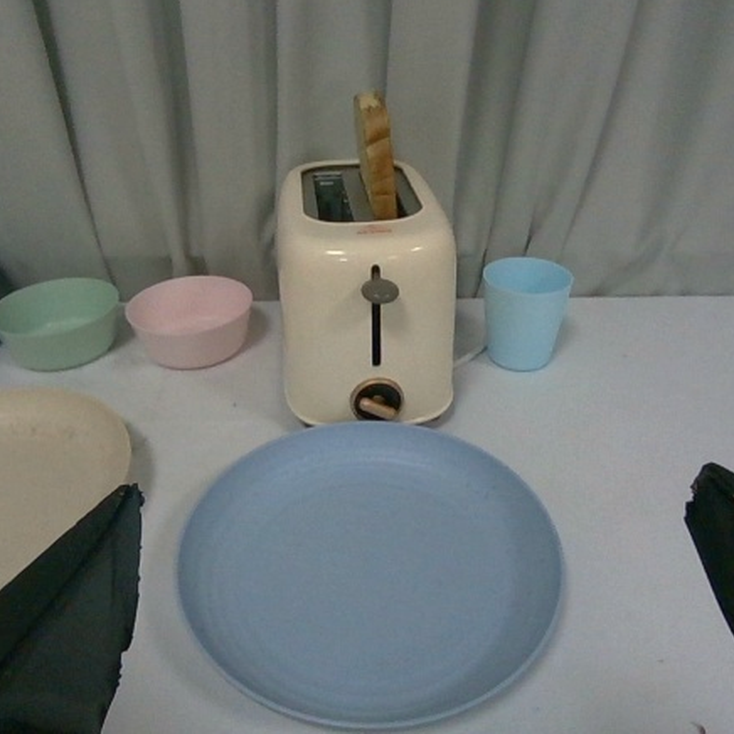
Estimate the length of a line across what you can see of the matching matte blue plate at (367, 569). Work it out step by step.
Real span ≈ 22.0 cm
Edge pixels: (177, 575), (563, 575)
Span in the image = 563 - 177 = 386 px
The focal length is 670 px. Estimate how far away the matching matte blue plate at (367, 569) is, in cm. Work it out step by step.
Distance from the camera = focal length × real span / span in the image = 670 × 22.0 / 386 = 38.2 cm
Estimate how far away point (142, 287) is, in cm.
72.6
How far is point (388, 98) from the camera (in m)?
0.60
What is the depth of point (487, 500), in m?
0.45
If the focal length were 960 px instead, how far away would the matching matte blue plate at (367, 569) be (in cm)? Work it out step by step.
Distance from the camera = focal length × real span / span in the image = 960 × 22.0 / 386 = 54.7 cm
